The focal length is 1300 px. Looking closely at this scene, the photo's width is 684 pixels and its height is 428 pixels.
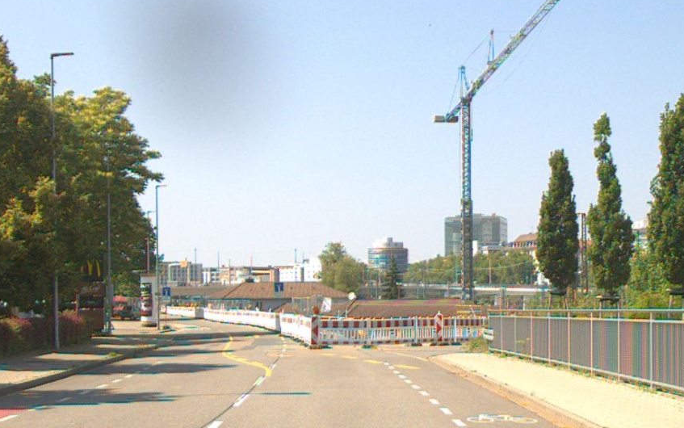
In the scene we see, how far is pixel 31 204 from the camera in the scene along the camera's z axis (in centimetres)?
4542

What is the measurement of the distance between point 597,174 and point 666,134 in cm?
697

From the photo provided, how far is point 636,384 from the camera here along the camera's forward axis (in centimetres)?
2289

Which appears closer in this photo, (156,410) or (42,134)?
(156,410)

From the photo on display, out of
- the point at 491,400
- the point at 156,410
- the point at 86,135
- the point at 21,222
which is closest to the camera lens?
the point at 156,410

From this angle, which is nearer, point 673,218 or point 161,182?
point 673,218

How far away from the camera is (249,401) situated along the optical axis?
2158 cm

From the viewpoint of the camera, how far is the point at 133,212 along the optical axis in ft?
253

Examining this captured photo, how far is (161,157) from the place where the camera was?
80.1 meters

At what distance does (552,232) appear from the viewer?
40.9 metres

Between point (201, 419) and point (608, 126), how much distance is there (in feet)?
62.0

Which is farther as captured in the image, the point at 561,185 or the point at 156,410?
the point at 561,185

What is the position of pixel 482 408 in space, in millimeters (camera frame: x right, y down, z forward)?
(2170, 2857, 19919)

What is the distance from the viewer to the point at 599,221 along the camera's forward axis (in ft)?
112

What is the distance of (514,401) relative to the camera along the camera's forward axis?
21.7 meters

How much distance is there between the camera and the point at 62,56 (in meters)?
48.4

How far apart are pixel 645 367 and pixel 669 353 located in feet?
4.99

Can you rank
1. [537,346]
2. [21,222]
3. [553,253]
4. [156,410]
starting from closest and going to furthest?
[156,410] → [537,346] → [553,253] → [21,222]

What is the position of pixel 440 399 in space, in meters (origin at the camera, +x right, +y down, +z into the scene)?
(1.70, 3.04, 22.27)

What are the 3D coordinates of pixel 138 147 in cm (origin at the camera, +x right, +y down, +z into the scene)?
(-1188, -367, 7791)

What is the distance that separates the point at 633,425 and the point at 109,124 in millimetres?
63213

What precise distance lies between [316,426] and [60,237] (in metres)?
33.2

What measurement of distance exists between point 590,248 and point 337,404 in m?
15.1
